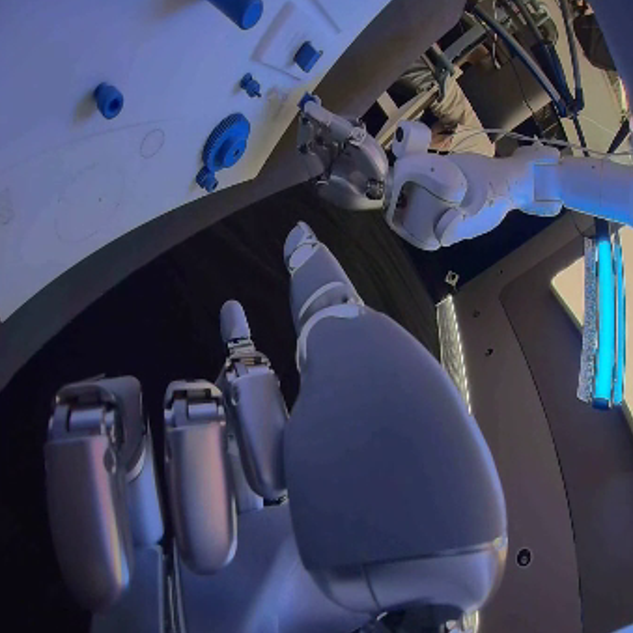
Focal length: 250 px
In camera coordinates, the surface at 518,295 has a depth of 5.9 feet.
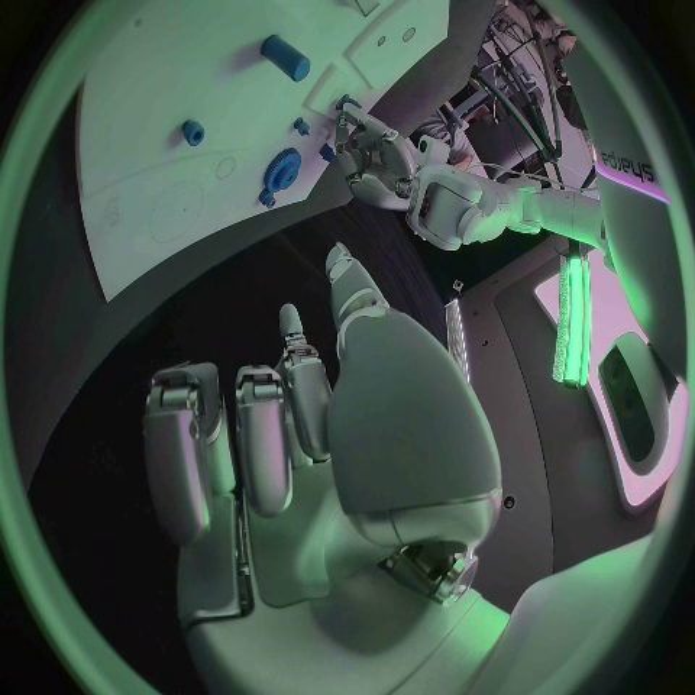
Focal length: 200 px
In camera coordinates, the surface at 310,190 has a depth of 1.2 feet.
